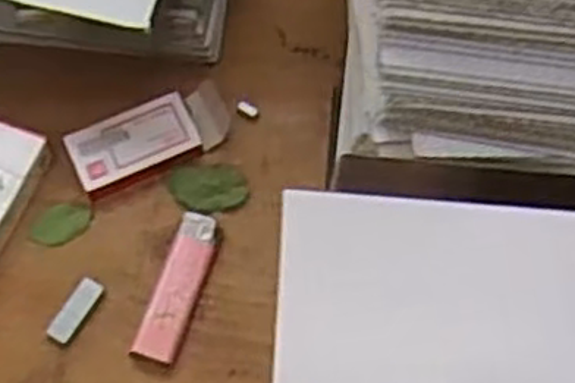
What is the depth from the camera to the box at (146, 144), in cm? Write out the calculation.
Edge pixels: (72, 165), (226, 106)
Physical span parallel to the image plane ~ 9.2 cm
Span in the image = sqrt((226 - 72)**2 + (165 - 106)**2) = 165 px
Focal length ~ 970 px
Depth = focal length * physical span / span in the image = 970 * 9.2 / 165 = 54.1 cm
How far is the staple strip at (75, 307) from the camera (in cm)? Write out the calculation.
Edge pixels: (97, 281), (53, 342)
Physical span parallel to the image plane ~ 3.9 cm
Span in the image = sqrt((97 - 53)**2 + (342 - 281)**2) = 75 px
Depth = focal length * physical span / span in the image = 970 * 3.9 / 75 = 50.4 cm
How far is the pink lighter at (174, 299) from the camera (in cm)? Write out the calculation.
Edge pixels: (207, 215), (151, 362)
Physical span parallel to the image plane ~ 8.3 cm
Span in the image = sqrt((207 - 151)**2 + (362 - 215)**2) = 157 px
Depth = focal length * physical span / span in the image = 970 * 8.3 / 157 = 51.3 cm
